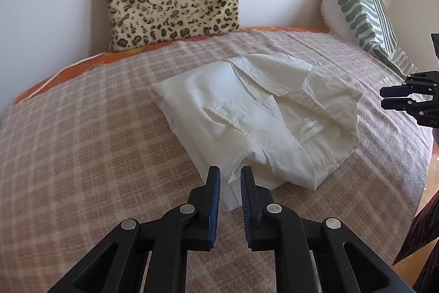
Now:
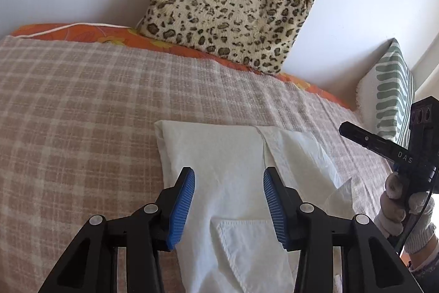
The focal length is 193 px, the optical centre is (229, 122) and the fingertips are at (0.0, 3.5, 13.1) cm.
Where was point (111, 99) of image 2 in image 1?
[113, 96]
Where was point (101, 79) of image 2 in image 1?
[99, 89]
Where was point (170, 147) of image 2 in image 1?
[165, 95]
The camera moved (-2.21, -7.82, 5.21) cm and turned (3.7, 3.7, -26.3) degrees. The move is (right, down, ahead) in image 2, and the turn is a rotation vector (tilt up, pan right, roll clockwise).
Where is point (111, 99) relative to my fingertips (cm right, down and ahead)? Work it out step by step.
Match in image 1: (113, 96)
Lens distortion: too large to triangulate
Estimated depth ≈ 20.1 cm
Right of the camera ≈ -14.2 cm
Down from the camera ≈ -2.8 cm
Offset = (right, down, depth) - fingertips = (-14.2, -2.8, 20.1) - (0.0, 3.5, 13.1) = (-14.2, -6.3, 7.0) cm
Between the fingers? no
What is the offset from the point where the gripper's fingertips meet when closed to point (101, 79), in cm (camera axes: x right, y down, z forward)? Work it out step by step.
Match in image 1: (99, 89)
Lens distortion: too large to triangulate
Estimated depth ≈ 21.2 cm
Right of the camera ≈ -17.2 cm
Down from the camera ≈ -5.8 cm
Offset = (right, down, depth) - fingertips = (-17.2, -5.8, 21.2) - (0.0, 3.5, 13.1) = (-17.2, -9.3, 8.1) cm
Between the fingers? no
